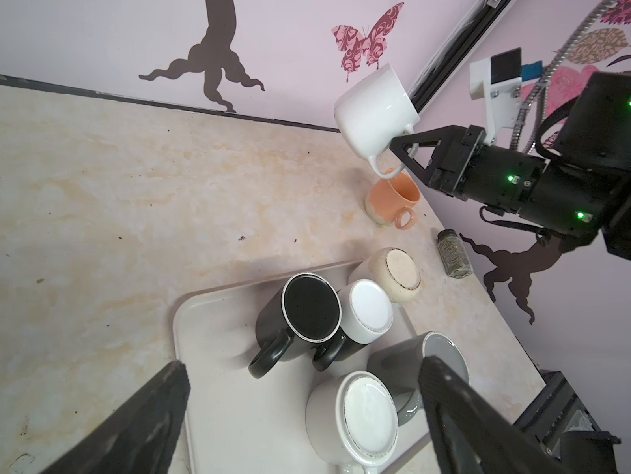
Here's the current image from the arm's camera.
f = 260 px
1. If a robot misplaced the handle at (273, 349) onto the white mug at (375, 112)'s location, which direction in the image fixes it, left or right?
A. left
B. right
A. left
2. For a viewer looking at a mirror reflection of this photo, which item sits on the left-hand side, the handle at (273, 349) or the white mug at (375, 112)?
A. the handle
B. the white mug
B. the white mug
